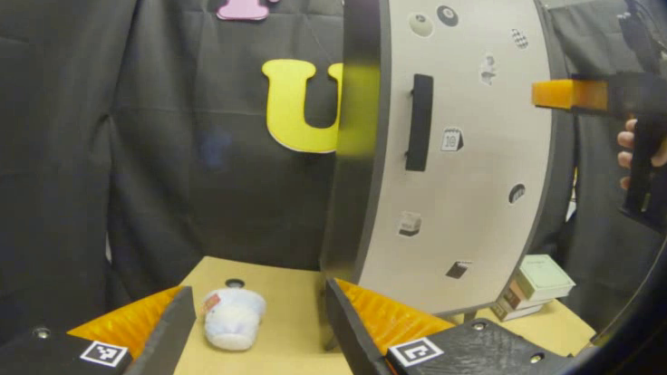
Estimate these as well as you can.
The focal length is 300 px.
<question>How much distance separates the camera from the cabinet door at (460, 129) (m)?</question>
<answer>About 0.425 metres.</answer>
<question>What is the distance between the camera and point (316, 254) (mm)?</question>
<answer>That's 974 millimetres.</answer>
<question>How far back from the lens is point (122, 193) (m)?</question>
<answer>0.750 metres from the camera.</answer>
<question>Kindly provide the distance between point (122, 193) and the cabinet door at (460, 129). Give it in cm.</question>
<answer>The distance is about 94.2 centimetres.</answer>
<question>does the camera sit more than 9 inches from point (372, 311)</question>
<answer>no</answer>
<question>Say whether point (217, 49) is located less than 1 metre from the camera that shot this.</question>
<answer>yes</answer>
